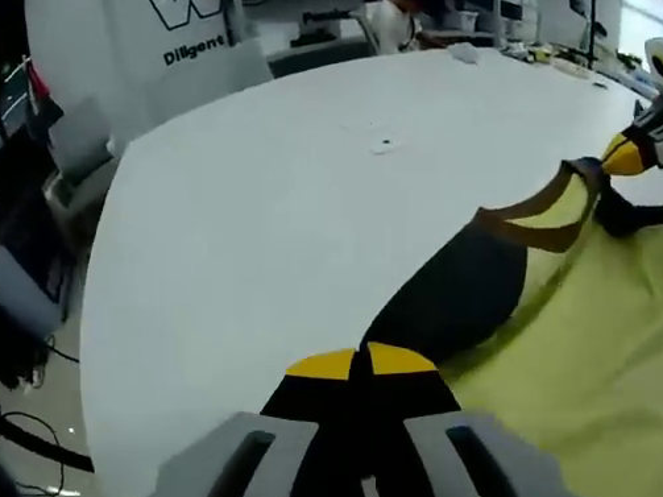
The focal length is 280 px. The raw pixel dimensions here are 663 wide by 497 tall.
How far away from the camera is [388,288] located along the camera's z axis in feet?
0.724

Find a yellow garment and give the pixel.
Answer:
[587, 340]

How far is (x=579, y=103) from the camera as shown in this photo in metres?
0.464

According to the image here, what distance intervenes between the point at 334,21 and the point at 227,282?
2.422m

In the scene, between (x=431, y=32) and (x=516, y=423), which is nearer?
(x=516, y=423)

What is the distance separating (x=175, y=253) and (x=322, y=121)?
328 millimetres

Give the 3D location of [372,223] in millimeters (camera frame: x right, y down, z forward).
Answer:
(40, -24, 271)

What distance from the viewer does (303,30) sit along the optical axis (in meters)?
1.960

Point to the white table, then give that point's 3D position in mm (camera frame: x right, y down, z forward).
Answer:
(297, 195), at (-40, -60, 318)

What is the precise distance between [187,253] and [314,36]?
2053mm

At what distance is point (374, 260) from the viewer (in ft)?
0.790

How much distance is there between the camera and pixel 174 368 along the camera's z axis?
0.193 m

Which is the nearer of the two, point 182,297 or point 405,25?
point 182,297

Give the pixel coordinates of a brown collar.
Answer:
[534, 222]

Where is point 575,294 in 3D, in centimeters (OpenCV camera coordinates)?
(18.9, 4.3, 15.5)

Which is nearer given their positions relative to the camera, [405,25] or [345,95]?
[345,95]

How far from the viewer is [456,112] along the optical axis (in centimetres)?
42.9

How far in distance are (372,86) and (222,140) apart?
366 mm

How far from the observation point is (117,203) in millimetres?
393

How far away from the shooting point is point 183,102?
0.723 meters
